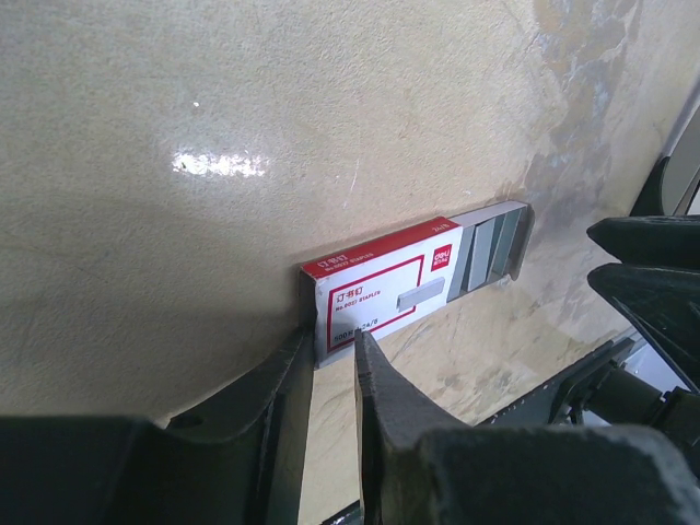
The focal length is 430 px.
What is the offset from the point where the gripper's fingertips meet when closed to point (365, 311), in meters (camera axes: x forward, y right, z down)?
(0.001, 0.011, -0.009)

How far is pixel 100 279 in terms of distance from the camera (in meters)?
0.097

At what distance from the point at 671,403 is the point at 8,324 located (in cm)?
55.5

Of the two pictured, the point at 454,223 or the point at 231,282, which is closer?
the point at 231,282

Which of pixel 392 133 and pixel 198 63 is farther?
pixel 392 133

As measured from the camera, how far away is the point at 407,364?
0.212 meters

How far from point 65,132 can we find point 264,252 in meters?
0.056

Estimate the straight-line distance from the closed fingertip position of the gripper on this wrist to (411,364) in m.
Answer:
0.079

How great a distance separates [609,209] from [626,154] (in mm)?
42

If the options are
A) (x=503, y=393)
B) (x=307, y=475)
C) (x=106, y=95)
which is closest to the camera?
(x=106, y=95)

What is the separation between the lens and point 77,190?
8.6cm

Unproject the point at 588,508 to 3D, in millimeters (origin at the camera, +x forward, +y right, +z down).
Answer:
(29, 16, 17)

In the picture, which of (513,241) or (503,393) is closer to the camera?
(513,241)

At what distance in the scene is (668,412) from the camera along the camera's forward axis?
438 mm

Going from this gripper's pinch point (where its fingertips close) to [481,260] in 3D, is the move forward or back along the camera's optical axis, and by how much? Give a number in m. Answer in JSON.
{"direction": "forward", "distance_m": 0.043}

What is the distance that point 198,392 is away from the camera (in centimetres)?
13.2

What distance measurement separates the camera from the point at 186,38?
3.37 inches

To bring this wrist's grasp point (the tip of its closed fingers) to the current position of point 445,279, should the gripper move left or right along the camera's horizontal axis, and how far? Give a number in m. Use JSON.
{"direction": "right", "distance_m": 0.044}

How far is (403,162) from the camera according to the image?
142 mm

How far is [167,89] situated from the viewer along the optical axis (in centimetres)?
8.8

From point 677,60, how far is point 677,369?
0.596ft

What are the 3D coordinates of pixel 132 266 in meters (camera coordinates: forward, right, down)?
(0.100, -0.053, 0.000)

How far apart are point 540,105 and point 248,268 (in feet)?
0.460

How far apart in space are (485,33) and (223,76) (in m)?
0.091

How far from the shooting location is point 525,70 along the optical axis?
161mm

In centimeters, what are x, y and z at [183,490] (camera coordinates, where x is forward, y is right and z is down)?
(4.0, -1.7, 2.1)

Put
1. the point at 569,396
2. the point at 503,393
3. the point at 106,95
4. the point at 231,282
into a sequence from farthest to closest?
the point at 569,396, the point at 503,393, the point at 231,282, the point at 106,95
